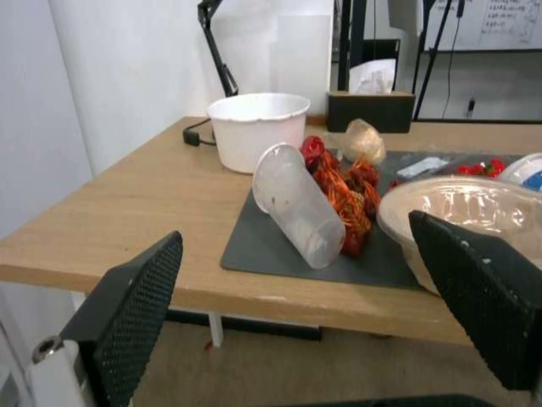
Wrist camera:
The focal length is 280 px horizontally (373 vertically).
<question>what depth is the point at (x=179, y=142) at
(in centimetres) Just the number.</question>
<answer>73.9</answer>
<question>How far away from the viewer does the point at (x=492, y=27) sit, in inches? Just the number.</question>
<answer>88.5</answer>
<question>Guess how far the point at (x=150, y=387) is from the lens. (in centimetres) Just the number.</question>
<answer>105.2</answer>
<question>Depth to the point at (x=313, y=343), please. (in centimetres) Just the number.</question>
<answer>119.6</answer>
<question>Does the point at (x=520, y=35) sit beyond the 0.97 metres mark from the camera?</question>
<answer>Yep.</answer>
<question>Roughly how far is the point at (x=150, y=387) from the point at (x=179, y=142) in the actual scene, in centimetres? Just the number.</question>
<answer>75.6</answer>
